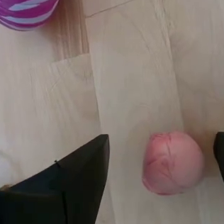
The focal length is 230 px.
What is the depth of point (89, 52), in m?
0.133
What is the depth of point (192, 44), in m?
0.114
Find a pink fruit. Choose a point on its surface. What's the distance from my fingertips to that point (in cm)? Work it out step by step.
Where the fingertips would meet: at (162, 142), depth ≈ 10.9 cm
Pink fruit: at (171, 162), depth ≈ 9.6 cm
Forward = object depth - fingertip depth = 9.6 - 10.9 = -1.3 cm
Right of the fingertips ≈ 0.3 cm
Down from the fingertips ≈ 0.6 cm
Total distance = sqrt(forward^2 + right^2 + down^2) = sqrt((-1.3)^2 + 0.3^2 + 0.6^2) = 1.5 cm
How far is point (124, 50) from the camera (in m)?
0.126
